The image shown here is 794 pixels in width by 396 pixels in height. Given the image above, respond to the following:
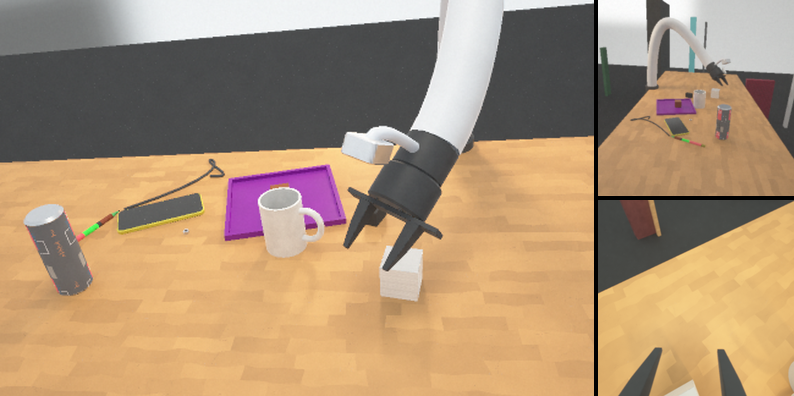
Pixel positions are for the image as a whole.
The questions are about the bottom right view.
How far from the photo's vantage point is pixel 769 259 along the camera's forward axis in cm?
30.3

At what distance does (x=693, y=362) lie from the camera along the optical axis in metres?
0.193

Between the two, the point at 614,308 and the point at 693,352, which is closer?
the point at 693,352

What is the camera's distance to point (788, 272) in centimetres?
28.7

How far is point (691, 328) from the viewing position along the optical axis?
217mm

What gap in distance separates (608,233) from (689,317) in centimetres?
155.6

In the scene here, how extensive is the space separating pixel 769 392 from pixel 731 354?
0.074 metres

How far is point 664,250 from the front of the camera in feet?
4.040

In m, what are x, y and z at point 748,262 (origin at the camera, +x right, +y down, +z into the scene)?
(0.129, -0.086, 0.294)

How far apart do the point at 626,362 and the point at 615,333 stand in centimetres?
5.2

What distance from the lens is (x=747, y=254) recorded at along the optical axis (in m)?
0.306

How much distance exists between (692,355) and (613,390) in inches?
4.70

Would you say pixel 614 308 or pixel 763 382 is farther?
pixel 614 308

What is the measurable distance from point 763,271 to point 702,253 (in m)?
0.152

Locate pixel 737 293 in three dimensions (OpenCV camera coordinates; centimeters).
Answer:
(8.8, -0.9, 25.3)

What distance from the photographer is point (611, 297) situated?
23.4 centimetres

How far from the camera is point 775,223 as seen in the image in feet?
1.220

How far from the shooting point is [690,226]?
1421 millimetres

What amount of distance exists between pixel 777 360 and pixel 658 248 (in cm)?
130.8

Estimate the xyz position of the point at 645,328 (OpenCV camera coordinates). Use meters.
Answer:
(-0.087, 0.053, 0.212)
